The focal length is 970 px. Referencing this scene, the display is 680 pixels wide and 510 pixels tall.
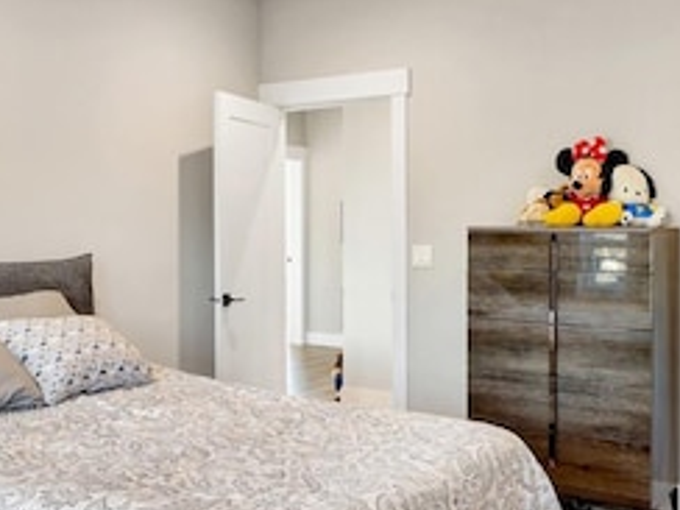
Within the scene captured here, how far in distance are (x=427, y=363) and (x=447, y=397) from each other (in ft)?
0.69

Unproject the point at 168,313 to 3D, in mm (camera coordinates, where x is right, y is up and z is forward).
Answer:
(-920, -318, 5085)

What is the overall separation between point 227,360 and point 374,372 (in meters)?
3.26

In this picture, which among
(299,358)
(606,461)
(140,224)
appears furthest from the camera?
(299,358)

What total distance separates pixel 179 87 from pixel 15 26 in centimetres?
111

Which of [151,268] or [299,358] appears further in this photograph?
[299,358]

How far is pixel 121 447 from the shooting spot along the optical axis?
2633 millimetres

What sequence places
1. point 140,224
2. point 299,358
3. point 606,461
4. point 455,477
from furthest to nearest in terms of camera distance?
point 299,358 → point 140,224 → point 606,461 → point 455,477

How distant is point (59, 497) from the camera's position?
6.79ft

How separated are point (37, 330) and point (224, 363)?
6.06 ft

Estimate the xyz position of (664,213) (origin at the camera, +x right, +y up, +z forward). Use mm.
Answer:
(1456, 170, 4580)

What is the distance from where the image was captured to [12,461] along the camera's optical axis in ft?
7.96

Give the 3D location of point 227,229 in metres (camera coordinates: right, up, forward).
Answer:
(-0.60, 0.12, 5.10)

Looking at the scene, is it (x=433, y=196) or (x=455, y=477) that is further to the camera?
(x=433, y=196)

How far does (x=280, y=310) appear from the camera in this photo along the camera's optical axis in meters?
5.66

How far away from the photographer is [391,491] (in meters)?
2.27

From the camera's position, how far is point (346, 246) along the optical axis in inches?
349

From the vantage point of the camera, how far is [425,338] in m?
5.27

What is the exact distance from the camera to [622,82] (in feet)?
15.6

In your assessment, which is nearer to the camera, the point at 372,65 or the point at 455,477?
the point at 455,477

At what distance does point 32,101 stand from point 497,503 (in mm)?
2800

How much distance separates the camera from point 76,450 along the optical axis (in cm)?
258

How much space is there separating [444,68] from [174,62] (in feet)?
4.62
